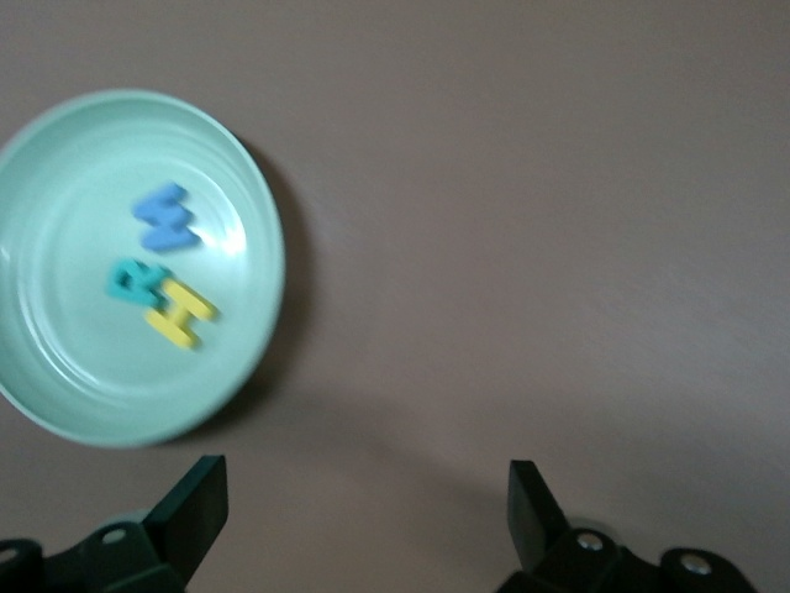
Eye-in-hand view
axial distance tip to the plate @ (x=89, y=370) = 12.4 cm
in-hand camera vertical offset from the gripper's centerline to the plate @ (x=89, y=370) = Up by 1.0 cm
the plate @ (x=89, y=370) L-R distance from jaws = Left by 17.7 cm
